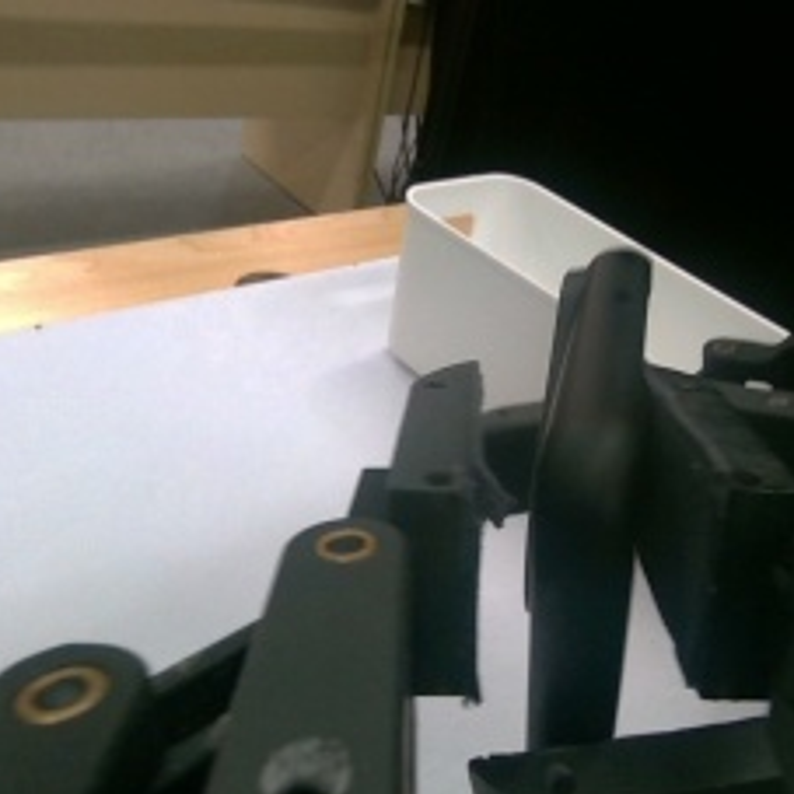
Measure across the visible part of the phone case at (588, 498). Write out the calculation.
True size ≈ 1.4 cm
Edges: (534, 493), (635, 504)
Apparent size = √((635 − 534)² + (504 − 493)²) = 102 px
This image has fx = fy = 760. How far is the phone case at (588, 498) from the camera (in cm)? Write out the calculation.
Distance = focal length × true size ÷ apparent size = 760 × 1.4 ÷ 102 = 10.4 cm
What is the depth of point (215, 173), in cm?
209.1
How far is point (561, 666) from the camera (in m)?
0.109
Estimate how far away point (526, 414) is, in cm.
16.3
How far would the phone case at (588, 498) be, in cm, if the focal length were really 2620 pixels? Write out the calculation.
Distance = focal length × true size ÷ apparent size = 2620 × 1.4 ÷ 102 = 36.0 cm
